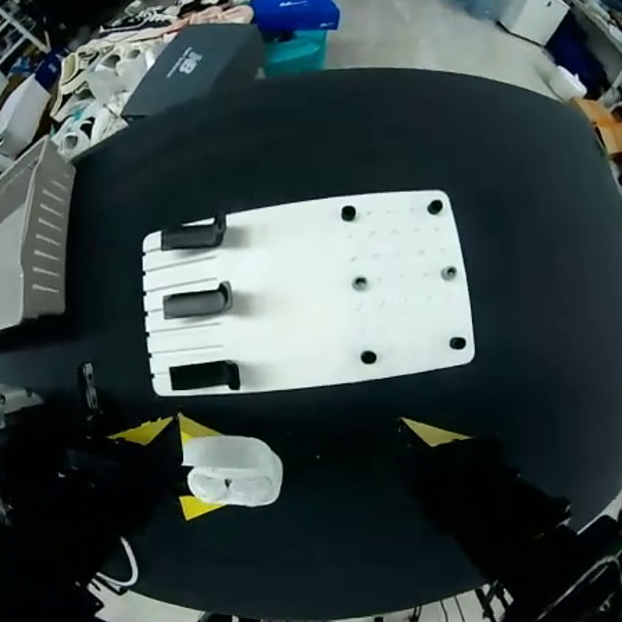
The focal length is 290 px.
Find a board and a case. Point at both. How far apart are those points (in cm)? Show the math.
Board: at (394, 279), depth ≈ 23.3 cm
Case: at (235, 471), depth ≈ 12.3 cm
Difference in the image plane ≈ 15.4 cm
Depth difference = 23.3 - 12.3 = 11.0 cm
Straight-line distance = sqrt(difference in the image plane^2 + depth difference^2) = sqrt(15.4^2 + 11.0^2) = 18.9 cm
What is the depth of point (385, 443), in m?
0.24
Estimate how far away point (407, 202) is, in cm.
23.2
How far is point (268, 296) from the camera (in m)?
0.25
